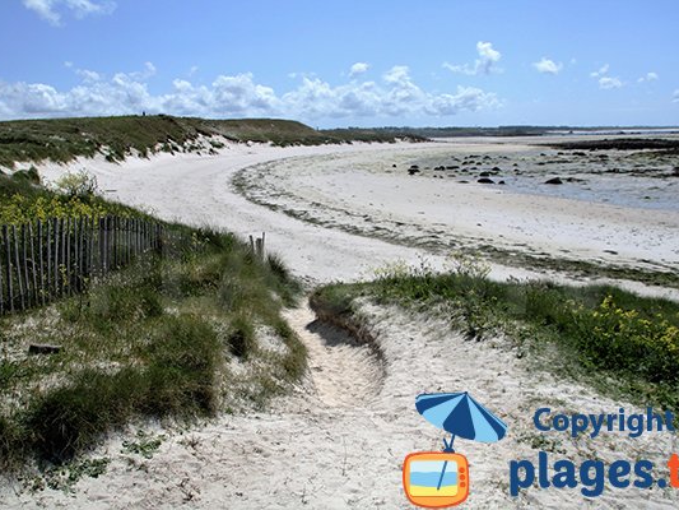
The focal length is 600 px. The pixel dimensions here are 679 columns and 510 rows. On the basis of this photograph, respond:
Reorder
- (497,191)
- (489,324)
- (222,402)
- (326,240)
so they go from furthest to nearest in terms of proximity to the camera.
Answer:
(497,191), (326,240), (489,324), (222,402)

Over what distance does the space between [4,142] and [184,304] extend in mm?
22238

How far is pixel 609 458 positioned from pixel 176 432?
4.45 metres

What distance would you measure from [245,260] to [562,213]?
18405 millimetres

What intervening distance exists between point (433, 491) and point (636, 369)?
3763 mm

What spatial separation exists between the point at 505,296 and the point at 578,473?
501 centimetres

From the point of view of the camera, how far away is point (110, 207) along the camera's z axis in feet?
53.4

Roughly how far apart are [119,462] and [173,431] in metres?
0.70

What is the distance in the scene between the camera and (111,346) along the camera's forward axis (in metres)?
7.43

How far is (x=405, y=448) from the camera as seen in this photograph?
6.37 m

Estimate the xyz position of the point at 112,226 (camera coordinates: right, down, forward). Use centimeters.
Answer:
(-393, -50, 1029)

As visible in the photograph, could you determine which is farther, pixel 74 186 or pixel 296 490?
pixel 74 186

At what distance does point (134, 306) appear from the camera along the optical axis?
868 centimetres

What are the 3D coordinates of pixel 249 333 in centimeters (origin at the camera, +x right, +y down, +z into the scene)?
(-129, 111, 847)

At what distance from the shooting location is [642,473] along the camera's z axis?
5769 mm

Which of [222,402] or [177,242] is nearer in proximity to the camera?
[222,402]

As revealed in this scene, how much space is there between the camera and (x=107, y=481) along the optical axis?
5.53m

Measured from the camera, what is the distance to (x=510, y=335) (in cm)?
891

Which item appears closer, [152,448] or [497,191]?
[152,448]

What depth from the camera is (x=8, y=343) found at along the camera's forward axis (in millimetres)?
7309

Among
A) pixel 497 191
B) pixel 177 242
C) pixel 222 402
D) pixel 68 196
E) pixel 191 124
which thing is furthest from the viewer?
pixel 191 124

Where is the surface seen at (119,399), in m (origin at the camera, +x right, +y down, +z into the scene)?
(-2.35, 1.54, 6.31)

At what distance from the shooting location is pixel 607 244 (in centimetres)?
1993
